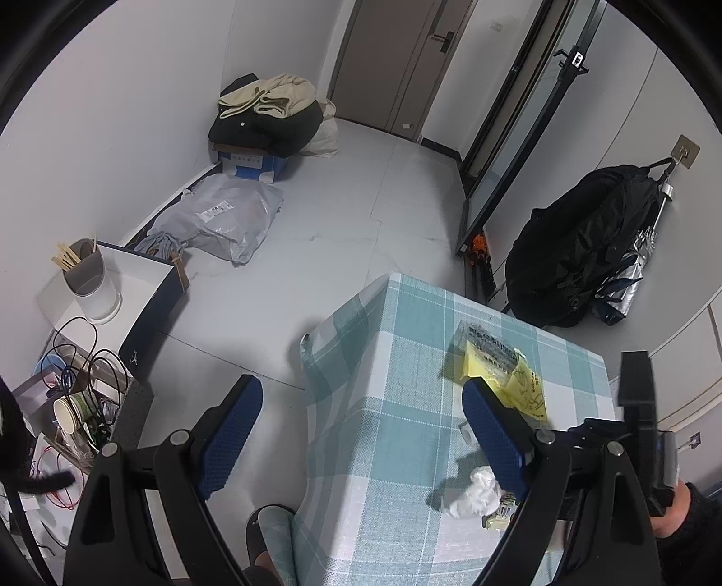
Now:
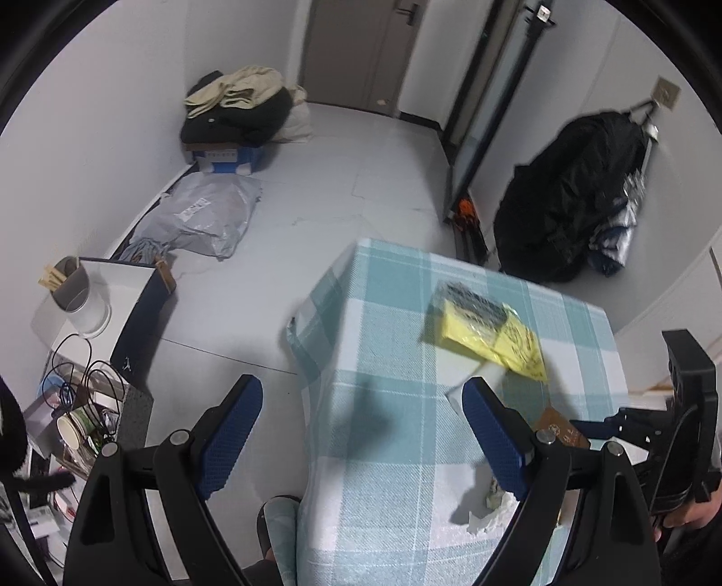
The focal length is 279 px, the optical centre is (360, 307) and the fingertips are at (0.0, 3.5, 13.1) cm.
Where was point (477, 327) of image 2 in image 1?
[492, 369]
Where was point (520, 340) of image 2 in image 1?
[527, 382]
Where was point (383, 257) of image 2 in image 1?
[411, 293]
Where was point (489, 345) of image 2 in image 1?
[501, 386]
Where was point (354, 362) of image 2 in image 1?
[382, 391]
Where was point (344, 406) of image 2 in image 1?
[371, 431]
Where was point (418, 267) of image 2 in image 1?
[443, 306]
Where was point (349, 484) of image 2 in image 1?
[369, 501]
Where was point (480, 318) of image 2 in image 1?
[495, 361]
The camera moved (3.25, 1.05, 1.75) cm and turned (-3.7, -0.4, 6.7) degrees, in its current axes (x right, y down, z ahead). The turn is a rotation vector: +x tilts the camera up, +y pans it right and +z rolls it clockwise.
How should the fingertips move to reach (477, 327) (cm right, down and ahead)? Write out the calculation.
In image 1: (492, 369)
Lens distortion: too large to triangulate
Estimated depth: about 22.5 cm
Right of the camera: about 10.1 cm
Down from the camera: about 1.8 cm
Offset = (right, down, depth) - fingertips = (10.1, 1.8, 22.5) - (0.0, 3.5, 13.1) = (10.1, -1.7, 9.4) cm
Between the fingers? no
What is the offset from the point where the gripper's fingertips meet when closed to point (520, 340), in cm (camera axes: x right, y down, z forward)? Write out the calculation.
In image 1: (527, 382)
Lens distortion: too large to triangulate
Estimated depth: about 24.8 cm
Right of the camera: about 16.3 cm
Down from the camera: about 3.4 cm
Offset = (right, down, depth) - fingertips = (16.3, 3.4, 24.8) - (0.0, 3.5, 13.1) = (16.3, -0.1, 11.7) cm
Between the fingers? no
